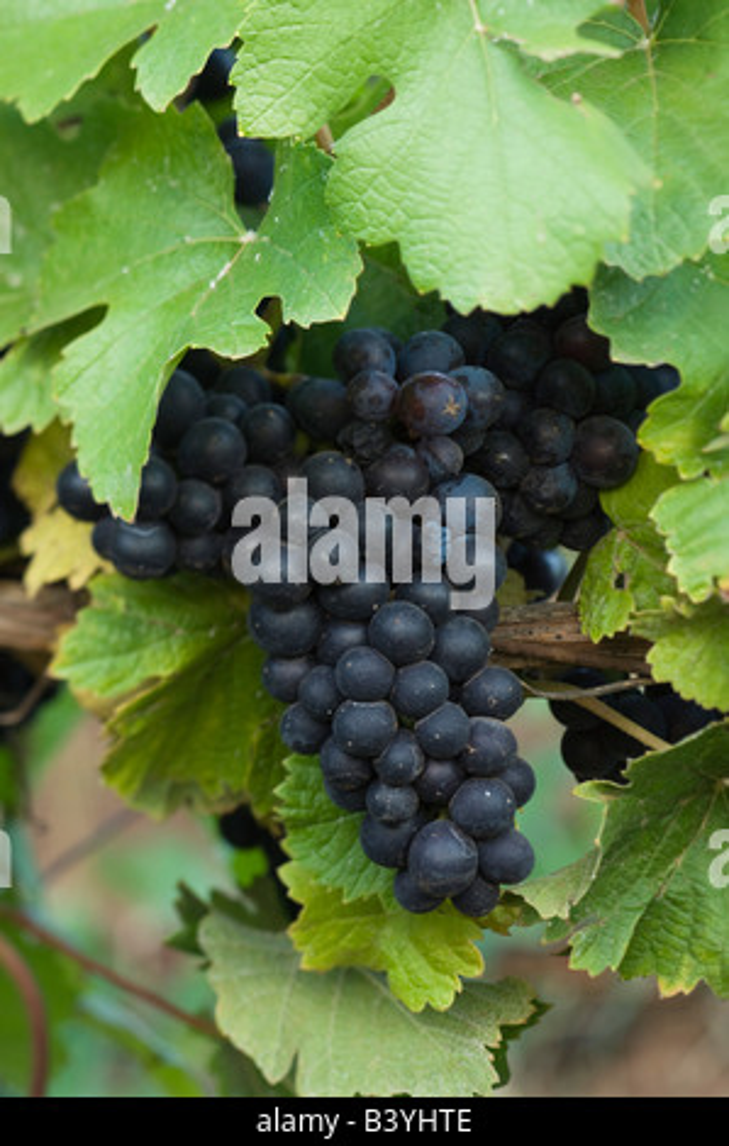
Measure how far the green grape leaf at (176,279) and the grape stem at (600,708) are from each other. Use a full sentence.

The vector from the green grape leaf at (176,279) to the grape stem at (600,708) has a length of 14.3 cm.

distance camera the grape cluster at (610,740)
Use a full sentence.

The grape cluster at (610,740) lies at roughly 46.7 cm from the camera.

How far does the grape stem at (600,708) lie from the point of view of this shot? Use a full sentence.

From the viewpoint of this photo, the grape stem at (600,708) is 46.3 cm away.

What is the Euclidean distance between the grape cluster at (610,740) and the spot at pixel (115,347)? Reply in plain English.

Straight-line distance, the grape cluster at (610,740) to the spot at pixel (115,347): 15.0 cm.

How far apart are the spot at pixel (169,549) and the spot at pixel (581,171) in real space, point to point? Use a full sentence.

The Euclidean distance from the spot at pixel (169,549) to the spot at pixel (581,171) measures 14.5 cm.

Tell me the distance between the camera and the green grape leaf at (176,279). Use a full sentence.

The green grape leaf at (176,279) is at a depth of 46.9 cm.

Checking: how far is the spot at pixel (130,257) from my camera right now? Use a full sentence.

The camera sees the spot at pixel (130,257) at a depth of 48.3 cm.

